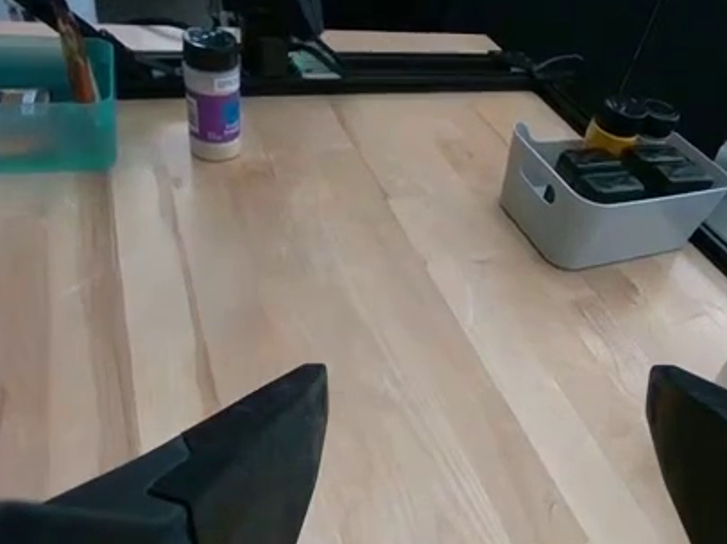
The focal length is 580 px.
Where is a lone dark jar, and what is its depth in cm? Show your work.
Location: (215, 92)
Opposite edges: (210, 29), (215, 159)
Span in the image = √((215 - 210)² + (159 - 29)²) = 130 px
Physical span ≈ 11.5 cm
Depth = focal length × physical span / span in the image = 580 × 11.5 / 130 = 51.3 cm
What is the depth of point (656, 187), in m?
0.539
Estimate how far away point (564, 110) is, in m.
0.772
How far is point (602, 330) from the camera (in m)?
0.492
